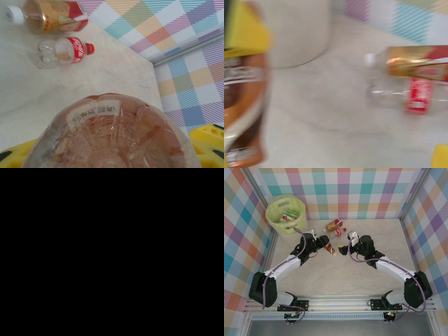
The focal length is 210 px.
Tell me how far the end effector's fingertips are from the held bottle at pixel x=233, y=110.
0.089 m
